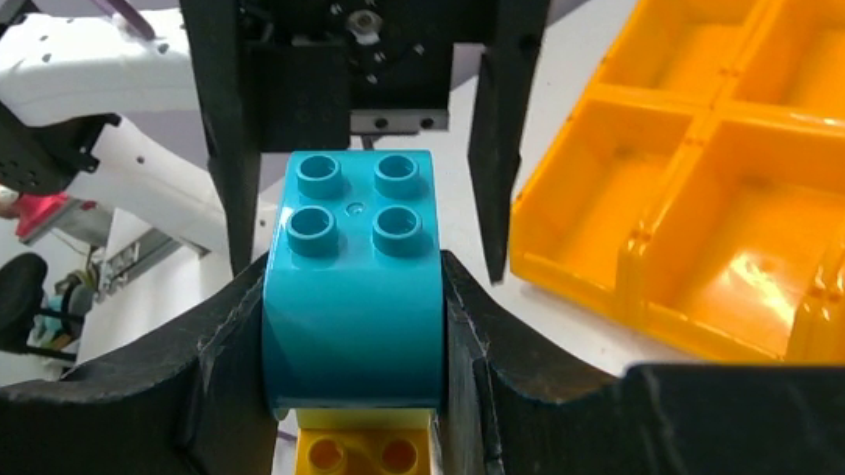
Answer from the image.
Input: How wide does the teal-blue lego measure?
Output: 3.3 cm
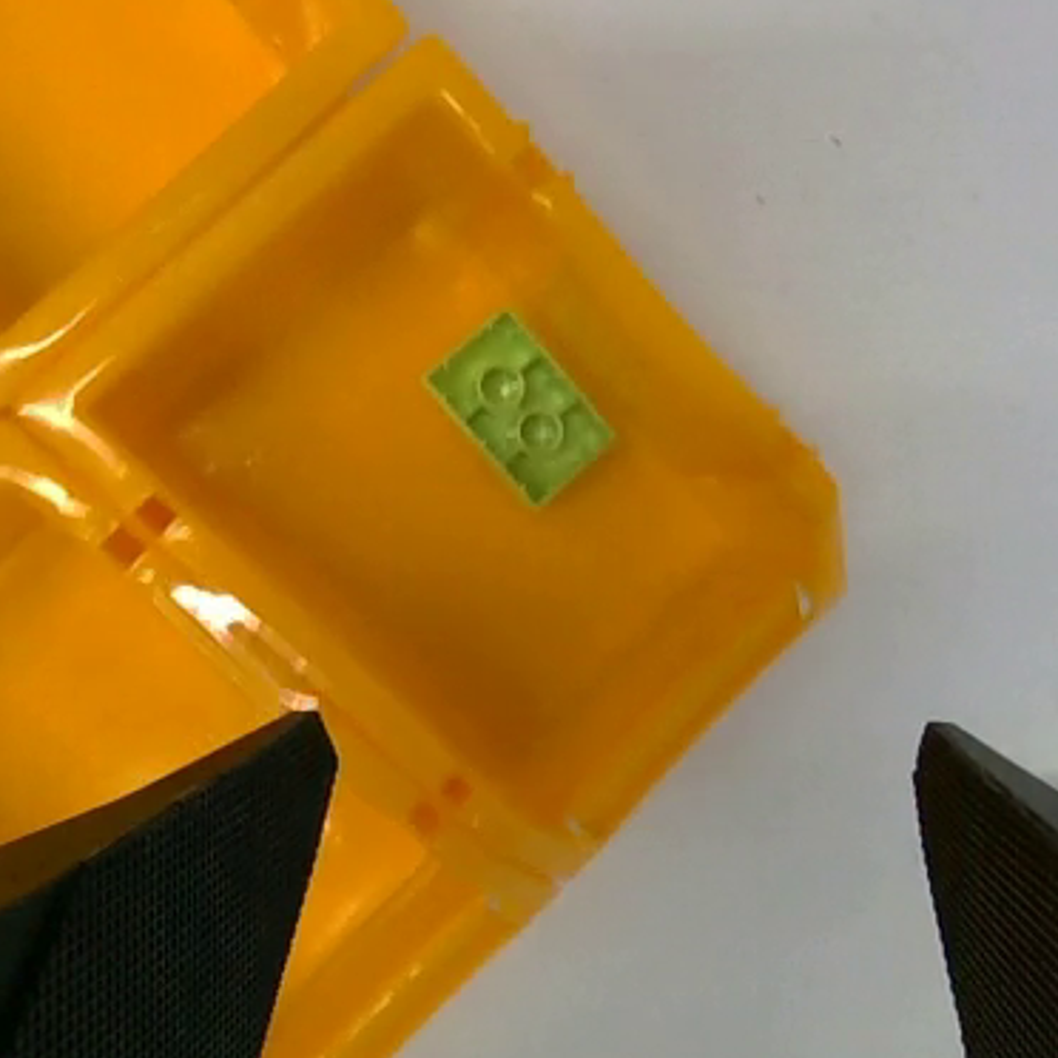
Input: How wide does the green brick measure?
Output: 3.0 cm
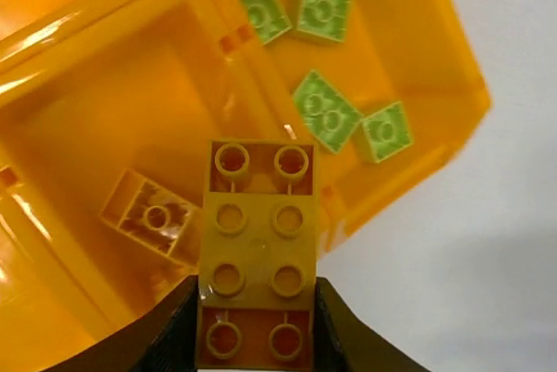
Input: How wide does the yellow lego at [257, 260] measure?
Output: 3.0 cm
